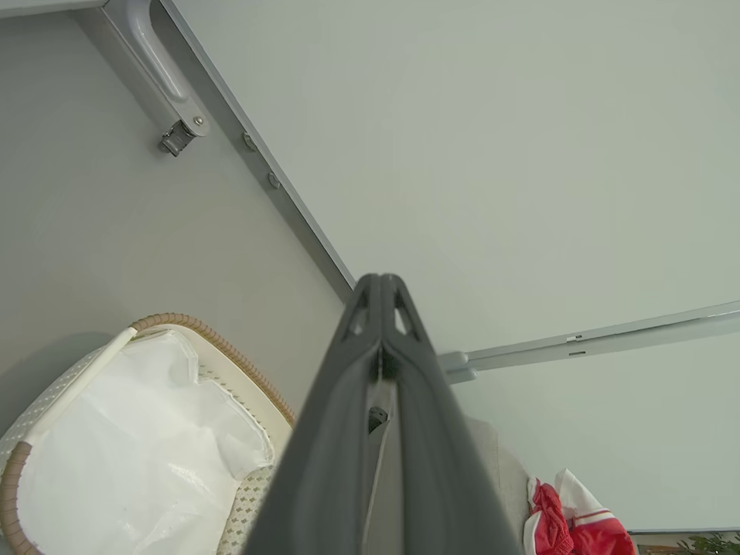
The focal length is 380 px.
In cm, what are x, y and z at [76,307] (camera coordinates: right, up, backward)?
(-37.2, -3.7, -46.3)

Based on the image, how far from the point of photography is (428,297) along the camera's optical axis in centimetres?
90.8

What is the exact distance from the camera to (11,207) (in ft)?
1.419

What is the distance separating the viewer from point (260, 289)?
2.488ft

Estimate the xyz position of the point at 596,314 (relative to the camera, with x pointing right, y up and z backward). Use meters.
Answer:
(0.518, -0.085, -0.840)

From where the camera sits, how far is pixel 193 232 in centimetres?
65.8

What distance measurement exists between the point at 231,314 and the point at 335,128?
15.75 inches

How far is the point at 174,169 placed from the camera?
662mm

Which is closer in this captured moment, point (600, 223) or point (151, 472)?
point (151, 472)

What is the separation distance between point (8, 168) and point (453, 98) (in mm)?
649

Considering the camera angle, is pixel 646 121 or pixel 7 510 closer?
pixel 7 510

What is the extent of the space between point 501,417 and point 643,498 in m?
0.620

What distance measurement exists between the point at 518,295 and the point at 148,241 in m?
0.743

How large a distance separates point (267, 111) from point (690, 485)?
160.2cm

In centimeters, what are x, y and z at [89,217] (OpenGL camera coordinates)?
(-38.8, 8.4, -51.1)

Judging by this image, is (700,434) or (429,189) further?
(700,434)

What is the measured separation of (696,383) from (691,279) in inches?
13.04

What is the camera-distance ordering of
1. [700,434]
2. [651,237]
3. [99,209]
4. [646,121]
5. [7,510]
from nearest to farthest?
1. [7,510]
2. [99,209]
3. [646,121]
4. [651,237]
5. [700,434]

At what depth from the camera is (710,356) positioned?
2.719ft

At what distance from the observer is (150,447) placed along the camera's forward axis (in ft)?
1.396

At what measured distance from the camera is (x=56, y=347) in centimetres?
43.1

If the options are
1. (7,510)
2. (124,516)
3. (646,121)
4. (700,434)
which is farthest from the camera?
(700,434)

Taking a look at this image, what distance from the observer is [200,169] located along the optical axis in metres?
0.714
